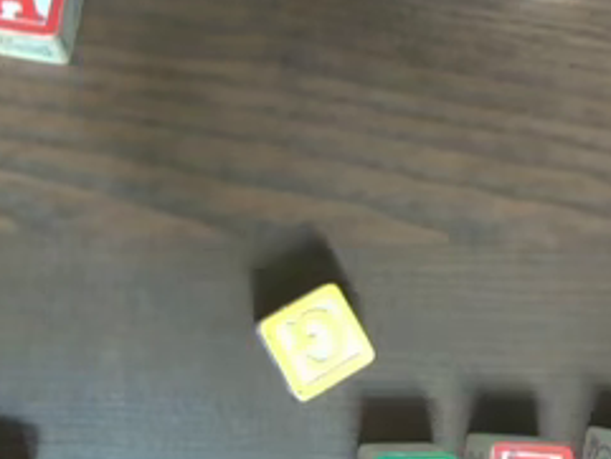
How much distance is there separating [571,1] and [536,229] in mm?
100

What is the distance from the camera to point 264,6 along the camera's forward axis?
32.4cm

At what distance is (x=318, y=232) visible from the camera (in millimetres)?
316

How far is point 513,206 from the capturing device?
12.82 inches

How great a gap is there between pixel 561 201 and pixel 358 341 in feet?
0.358

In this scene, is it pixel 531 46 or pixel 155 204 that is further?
pixel 531 46

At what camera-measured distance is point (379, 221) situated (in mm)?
319

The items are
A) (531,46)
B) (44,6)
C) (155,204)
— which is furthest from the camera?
(531,46)

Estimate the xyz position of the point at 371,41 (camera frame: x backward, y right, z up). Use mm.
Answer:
(-328, 27, 75)

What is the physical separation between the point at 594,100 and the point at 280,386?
6.84 inches

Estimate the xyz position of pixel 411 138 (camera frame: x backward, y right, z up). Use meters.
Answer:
(-0.324, 0.043, 0.036)

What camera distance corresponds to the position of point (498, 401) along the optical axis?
31.6cm

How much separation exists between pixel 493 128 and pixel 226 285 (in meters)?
0.123

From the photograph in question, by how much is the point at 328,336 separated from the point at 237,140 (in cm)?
8.5

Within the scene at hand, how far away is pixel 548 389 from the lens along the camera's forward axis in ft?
1.044

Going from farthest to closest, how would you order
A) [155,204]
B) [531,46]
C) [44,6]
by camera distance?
[531,46] → [155,204] → [44,6]

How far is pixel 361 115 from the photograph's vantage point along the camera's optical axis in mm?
323

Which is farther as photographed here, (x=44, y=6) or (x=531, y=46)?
(x=531, y=46)

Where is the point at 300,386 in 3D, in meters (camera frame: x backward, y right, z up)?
(-0.279, -0.001, -0.052)

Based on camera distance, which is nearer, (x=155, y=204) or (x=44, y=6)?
(x=44, y=6)

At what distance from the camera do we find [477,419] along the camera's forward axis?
1.030 ft

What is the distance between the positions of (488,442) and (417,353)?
0.042m

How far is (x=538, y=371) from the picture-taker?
31.9cm
